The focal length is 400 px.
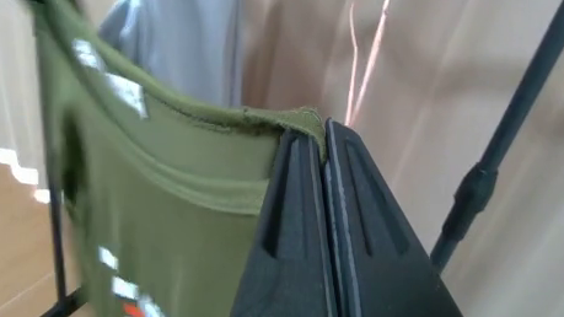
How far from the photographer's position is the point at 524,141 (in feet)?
1.990

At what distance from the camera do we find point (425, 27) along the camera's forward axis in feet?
1.932

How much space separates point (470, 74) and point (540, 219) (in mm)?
273

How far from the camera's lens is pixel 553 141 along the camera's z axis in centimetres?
58.8

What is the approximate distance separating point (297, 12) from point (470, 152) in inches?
14.35

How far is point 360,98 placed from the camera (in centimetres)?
67.7

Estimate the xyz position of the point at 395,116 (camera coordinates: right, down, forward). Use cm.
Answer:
(19.1, -7.1, 66.6)

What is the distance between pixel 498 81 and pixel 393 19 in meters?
0.182

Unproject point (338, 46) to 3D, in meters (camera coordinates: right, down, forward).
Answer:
(0.094, -0.186, 0.655)

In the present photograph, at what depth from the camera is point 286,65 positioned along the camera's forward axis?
70.8cm

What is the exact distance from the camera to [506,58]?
0.565 meters

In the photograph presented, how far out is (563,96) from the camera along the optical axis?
1.828 feet

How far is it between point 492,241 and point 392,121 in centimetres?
28.0

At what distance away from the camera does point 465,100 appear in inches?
24.07

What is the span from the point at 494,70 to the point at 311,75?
289mm

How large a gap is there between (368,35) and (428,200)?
31.0 cm

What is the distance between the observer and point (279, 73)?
2.362 feet

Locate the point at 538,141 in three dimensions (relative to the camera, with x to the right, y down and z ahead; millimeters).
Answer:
(393, -25, 596)
